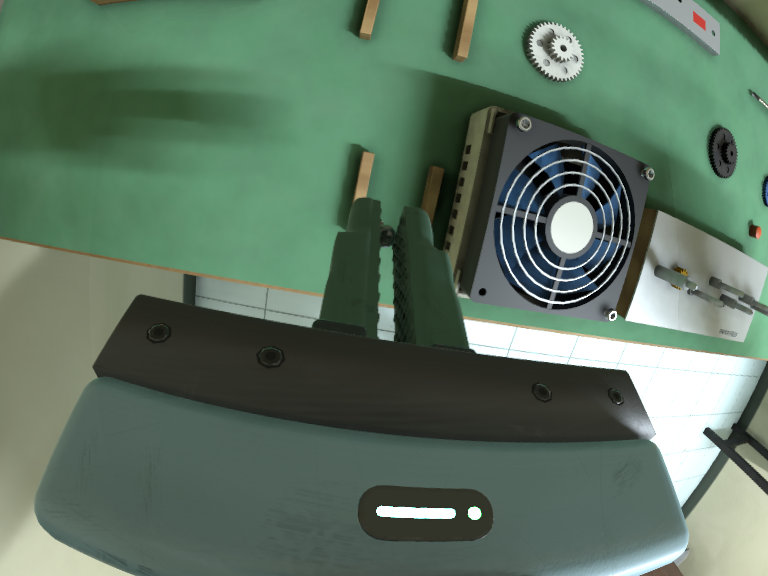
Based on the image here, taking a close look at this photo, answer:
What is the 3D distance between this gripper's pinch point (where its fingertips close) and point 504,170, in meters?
0.099

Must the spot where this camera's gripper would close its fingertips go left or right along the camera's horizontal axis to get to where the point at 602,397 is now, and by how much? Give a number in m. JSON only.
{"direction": "right", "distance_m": 0.045}

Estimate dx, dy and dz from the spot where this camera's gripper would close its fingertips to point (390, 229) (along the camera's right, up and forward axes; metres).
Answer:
(0.001, -0.003, -0.004)

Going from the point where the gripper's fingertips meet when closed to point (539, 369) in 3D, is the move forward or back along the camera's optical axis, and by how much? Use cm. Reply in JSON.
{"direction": "back", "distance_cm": 8.0}

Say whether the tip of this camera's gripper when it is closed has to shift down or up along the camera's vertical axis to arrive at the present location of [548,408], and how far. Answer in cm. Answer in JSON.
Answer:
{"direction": "down", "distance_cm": 4.9}

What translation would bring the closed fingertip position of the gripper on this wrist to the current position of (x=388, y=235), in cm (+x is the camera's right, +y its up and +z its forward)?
(0.1, -0.5, -0.2)

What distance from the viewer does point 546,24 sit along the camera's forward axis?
0.744 feet

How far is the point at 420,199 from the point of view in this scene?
10.69 inches

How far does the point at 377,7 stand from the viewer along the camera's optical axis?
0.695 ft

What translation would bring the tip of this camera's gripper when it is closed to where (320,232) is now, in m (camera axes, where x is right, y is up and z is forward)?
(-0.048, 0.015, 0.122)

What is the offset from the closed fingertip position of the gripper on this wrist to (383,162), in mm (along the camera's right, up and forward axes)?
(-2, 65, 110)

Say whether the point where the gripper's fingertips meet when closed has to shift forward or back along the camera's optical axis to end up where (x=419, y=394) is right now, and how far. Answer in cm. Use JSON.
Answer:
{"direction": "back", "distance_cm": 9.0}

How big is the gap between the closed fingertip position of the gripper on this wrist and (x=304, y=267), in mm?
144

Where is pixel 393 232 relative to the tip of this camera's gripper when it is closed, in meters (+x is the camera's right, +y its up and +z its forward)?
(0.003, -0.004, -0.003)

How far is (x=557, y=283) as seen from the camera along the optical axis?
0.232 m

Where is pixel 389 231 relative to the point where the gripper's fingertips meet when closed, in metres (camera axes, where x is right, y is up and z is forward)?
(0.001, -0.004, -0.003)

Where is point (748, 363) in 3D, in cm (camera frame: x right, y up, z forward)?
(223.6, -46.3, 149.1)
